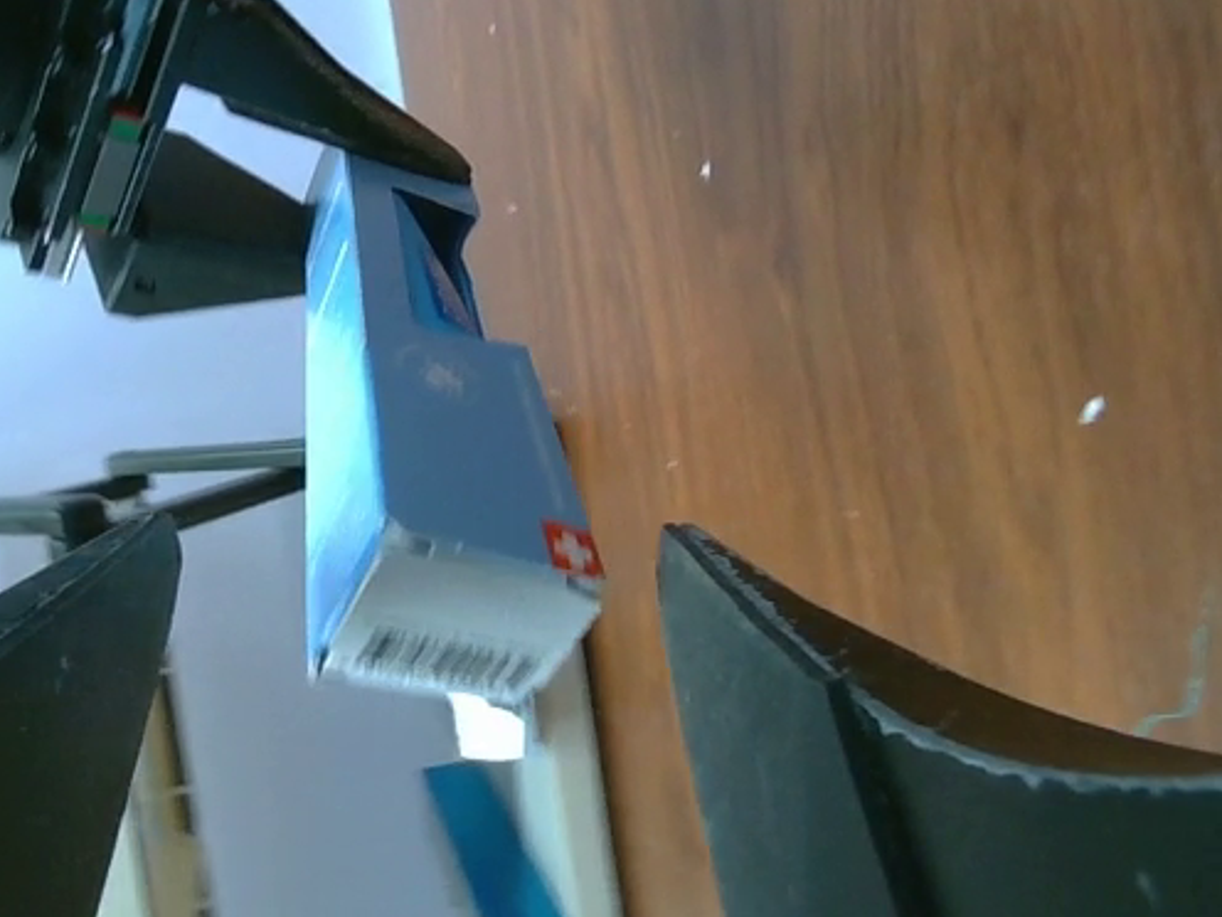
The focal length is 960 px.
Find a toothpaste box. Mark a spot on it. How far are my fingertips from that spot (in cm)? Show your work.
Where the fingertips would meet: at (415, 539), depth ≈ 14.8 cm
Toothpaste box: at (449, 550), depth ≈ 13.2 cm
Forward = object depth − fingertip depth = 13.2 − 14.8 = -1.6 cm
Right of the fingertips ≈ 0.5 cm
Down from the fingertips ≈ -0.1 cm
Straight-line distance = √(forward² + right² + down²) = √((-1.6)² + 0.5² + (-0.1)²) = 1.7 cm
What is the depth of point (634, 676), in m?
0.403
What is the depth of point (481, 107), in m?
0.496
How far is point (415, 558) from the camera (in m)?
0.131
